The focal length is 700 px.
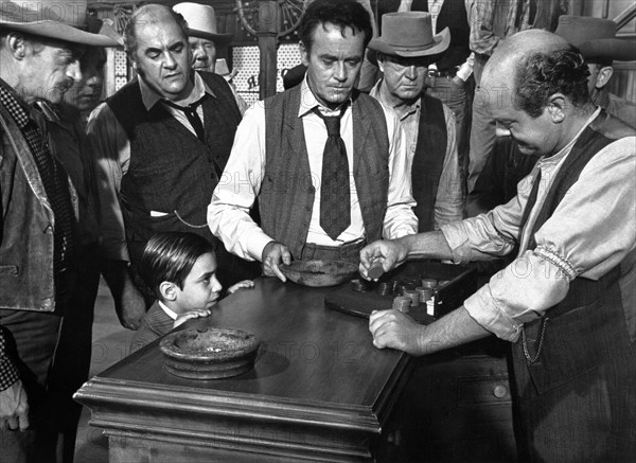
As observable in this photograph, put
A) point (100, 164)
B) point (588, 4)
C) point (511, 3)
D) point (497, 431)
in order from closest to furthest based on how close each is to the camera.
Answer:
point (497, 431) < point (100, 164) < point (511, 3) < point (588, 4)

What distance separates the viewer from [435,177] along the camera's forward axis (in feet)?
13.4

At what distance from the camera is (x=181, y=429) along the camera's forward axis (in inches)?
68.1

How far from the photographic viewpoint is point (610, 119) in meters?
2.17

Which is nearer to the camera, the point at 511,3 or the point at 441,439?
the point at 441,439

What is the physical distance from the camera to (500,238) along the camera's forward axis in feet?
9.39

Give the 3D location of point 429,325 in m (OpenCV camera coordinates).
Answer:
(0.33, 0.28, 2.09)

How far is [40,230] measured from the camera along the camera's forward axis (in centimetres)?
245

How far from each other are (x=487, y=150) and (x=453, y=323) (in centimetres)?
284

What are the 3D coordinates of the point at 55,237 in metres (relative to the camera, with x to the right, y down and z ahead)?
(-0.96, 0.02, 2.55)

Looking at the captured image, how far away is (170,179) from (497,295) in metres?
2.08

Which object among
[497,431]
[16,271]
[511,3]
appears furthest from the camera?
[511,3]

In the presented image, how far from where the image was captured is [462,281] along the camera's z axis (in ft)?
8.64

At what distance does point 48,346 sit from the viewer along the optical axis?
265 centimetres

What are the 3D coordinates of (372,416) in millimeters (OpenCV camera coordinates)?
(127, 431, 1629)

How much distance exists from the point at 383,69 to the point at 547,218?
2.24 m

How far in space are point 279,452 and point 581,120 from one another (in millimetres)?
1334

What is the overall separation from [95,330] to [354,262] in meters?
3.95

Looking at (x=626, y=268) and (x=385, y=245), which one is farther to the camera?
(x=385, y=245)

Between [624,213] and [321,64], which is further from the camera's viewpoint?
[321,64]

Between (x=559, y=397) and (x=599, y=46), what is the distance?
2.38 metres

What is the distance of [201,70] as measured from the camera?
4.18 meters

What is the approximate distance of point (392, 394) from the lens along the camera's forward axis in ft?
5.97
